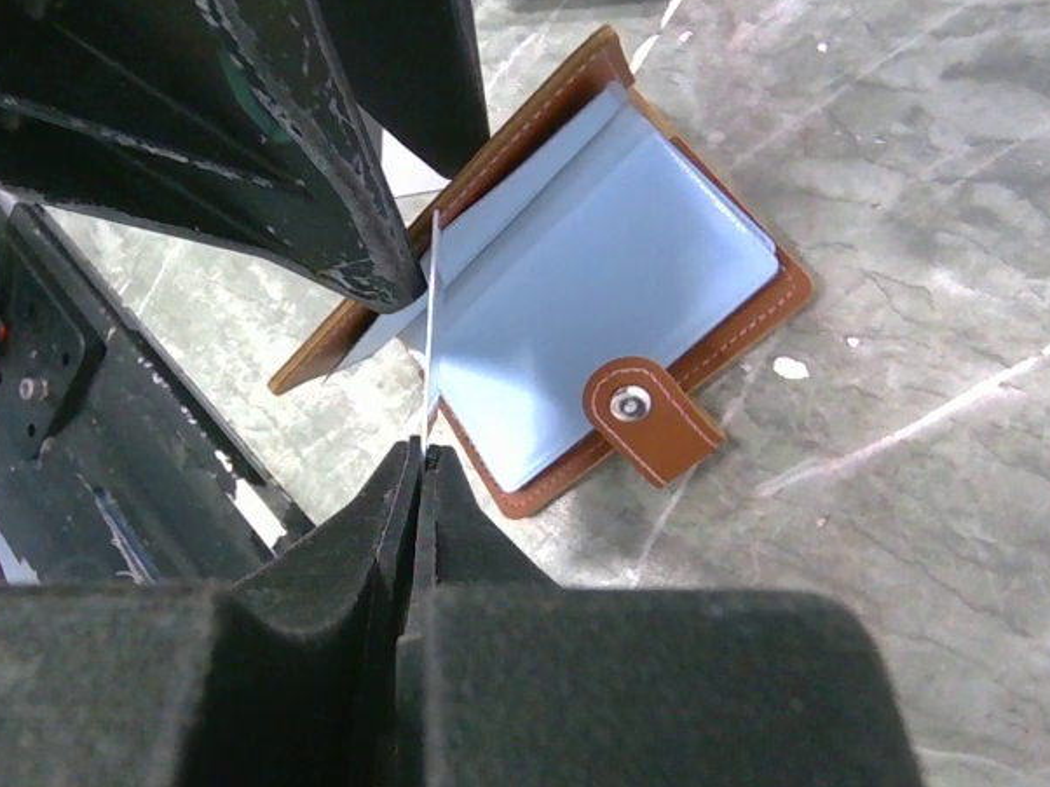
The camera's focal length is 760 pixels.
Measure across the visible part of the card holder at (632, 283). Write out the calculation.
Actual size ≈ 8.6 cm
Edge pixels: (471, 162), (705, 455)
Size in the image = √((705 - 471)² + (455 - 162)²) = 375 px
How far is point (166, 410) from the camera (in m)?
0.313
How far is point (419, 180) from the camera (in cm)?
25.3
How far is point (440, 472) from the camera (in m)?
0.125
